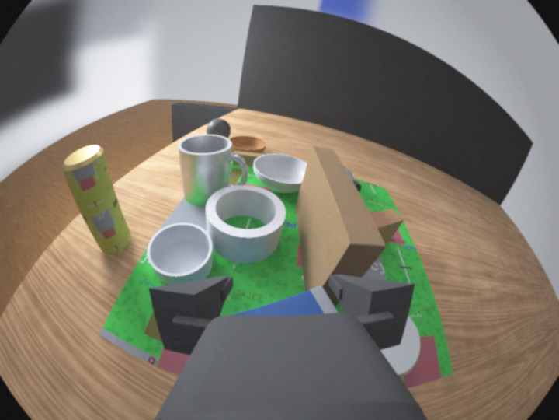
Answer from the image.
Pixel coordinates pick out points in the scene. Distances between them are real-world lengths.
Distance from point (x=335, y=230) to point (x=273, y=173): 0.264m
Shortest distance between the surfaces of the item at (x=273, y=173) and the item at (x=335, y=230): 0.007m
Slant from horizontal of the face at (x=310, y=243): 90 degrees
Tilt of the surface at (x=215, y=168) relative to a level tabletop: 89 degrees
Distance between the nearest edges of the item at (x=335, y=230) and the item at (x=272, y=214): 0.029m
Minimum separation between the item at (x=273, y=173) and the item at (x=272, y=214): 0.040m
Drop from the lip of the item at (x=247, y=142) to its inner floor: 0.024m
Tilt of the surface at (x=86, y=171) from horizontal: 90 degrees
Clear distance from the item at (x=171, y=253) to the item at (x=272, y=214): 0.004m
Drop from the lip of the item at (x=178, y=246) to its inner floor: 0.029m
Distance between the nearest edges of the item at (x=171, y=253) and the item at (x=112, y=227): 0.050m
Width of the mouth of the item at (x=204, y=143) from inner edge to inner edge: 0.073m
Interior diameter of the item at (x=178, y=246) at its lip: 0.071m
